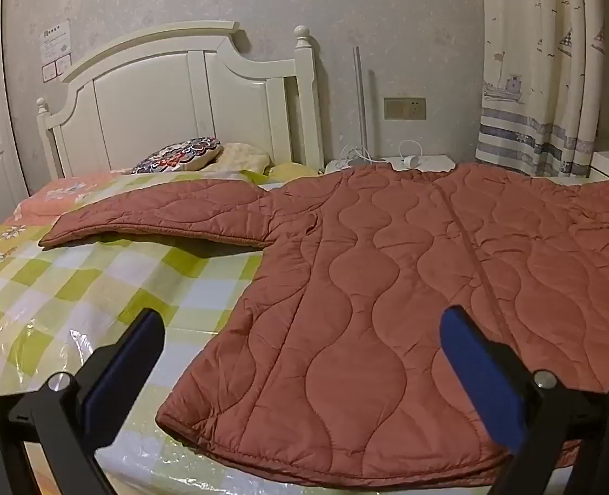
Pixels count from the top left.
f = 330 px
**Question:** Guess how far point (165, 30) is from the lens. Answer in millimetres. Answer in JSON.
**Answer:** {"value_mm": 1093}

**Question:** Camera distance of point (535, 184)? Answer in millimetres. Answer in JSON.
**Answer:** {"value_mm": 500}

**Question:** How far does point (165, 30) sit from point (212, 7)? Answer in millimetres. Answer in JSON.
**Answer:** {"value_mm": 225}

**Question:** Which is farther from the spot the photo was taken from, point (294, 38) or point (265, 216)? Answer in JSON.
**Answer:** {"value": "point (294, 38)"}

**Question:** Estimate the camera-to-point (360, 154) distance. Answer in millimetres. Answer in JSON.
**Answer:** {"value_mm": 1313}

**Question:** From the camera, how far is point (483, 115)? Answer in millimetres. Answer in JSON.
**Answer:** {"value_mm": 968}

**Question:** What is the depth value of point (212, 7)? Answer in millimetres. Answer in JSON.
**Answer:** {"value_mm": 1087}

